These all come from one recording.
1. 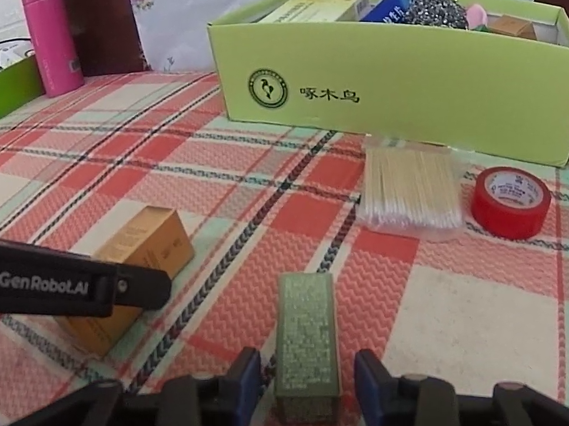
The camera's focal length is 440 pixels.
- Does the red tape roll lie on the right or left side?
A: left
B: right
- B: right
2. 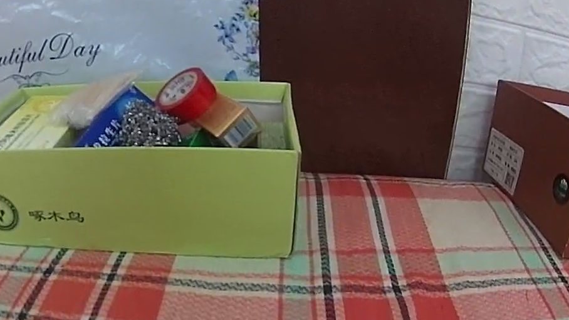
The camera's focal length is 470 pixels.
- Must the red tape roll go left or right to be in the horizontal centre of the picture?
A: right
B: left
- A: right
